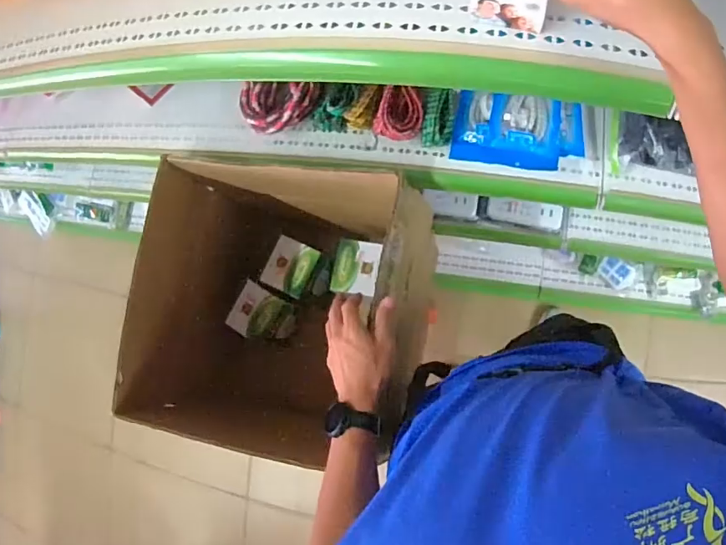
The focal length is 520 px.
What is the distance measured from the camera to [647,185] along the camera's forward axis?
67.6 centimetres

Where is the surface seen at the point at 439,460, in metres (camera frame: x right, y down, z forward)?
(0.057, 0.146, 0.377)

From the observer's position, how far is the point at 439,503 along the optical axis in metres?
0.311

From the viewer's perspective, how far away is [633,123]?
24.92 inches

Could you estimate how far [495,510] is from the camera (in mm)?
267

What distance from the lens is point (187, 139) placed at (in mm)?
848

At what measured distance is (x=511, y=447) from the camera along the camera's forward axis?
33.5cm

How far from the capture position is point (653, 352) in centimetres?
151.7

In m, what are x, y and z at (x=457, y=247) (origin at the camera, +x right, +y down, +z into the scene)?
(0.268, -0.072, 1.450)

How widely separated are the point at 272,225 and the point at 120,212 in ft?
3.739

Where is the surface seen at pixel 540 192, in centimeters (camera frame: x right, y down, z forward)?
(25.5, -11.6, 70.7)

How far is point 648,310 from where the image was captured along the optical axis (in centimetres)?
146.3

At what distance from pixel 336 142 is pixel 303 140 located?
0.180ft

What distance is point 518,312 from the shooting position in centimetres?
161.7
